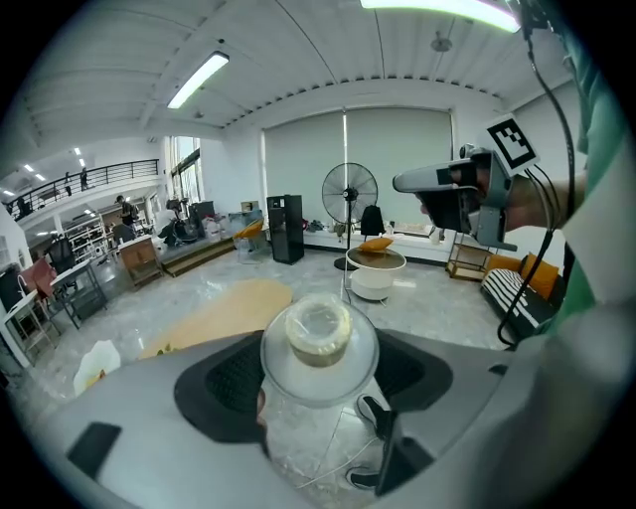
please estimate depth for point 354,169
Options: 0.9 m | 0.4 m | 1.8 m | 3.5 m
1.8 m

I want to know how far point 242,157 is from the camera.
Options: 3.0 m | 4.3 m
3.0 m

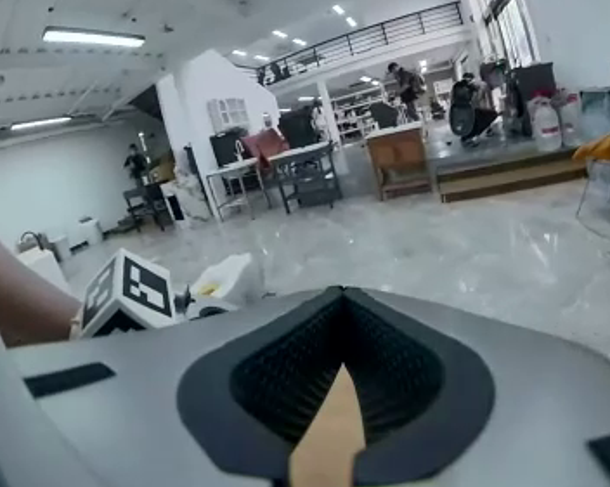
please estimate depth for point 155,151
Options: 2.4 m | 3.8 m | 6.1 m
6.1 m

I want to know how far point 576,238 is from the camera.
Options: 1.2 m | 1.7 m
1.2 m

